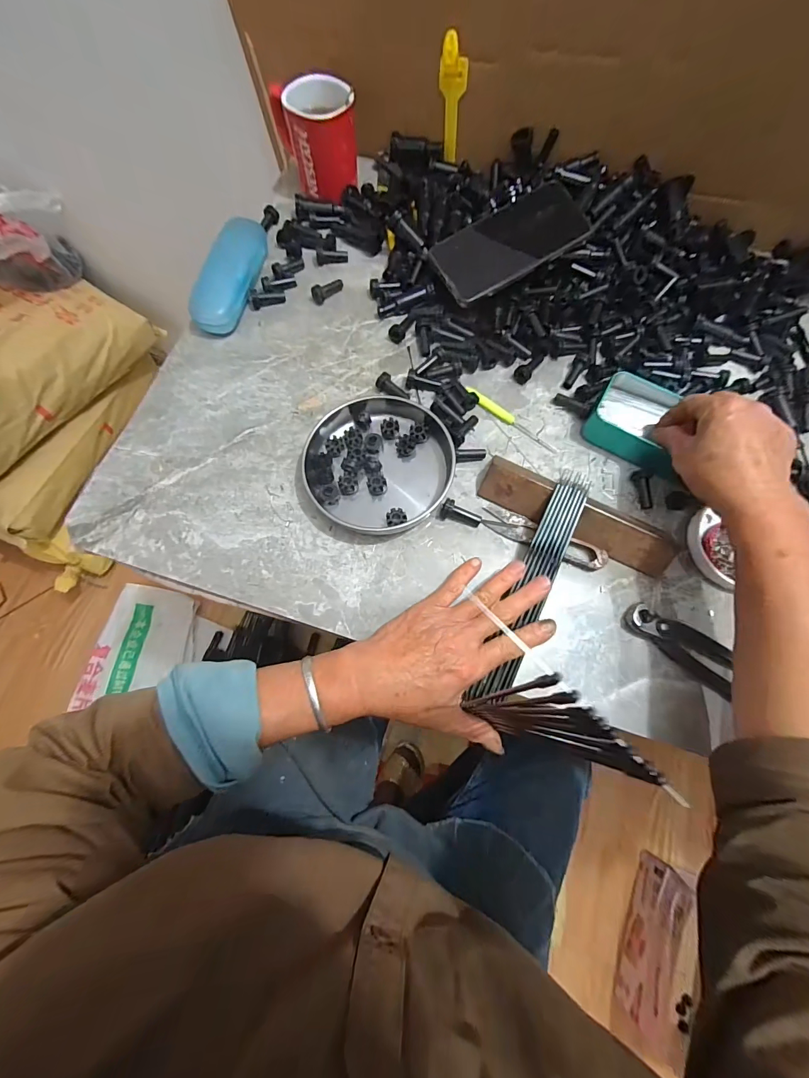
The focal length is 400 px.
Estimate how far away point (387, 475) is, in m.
0.37
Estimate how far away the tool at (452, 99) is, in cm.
45.8
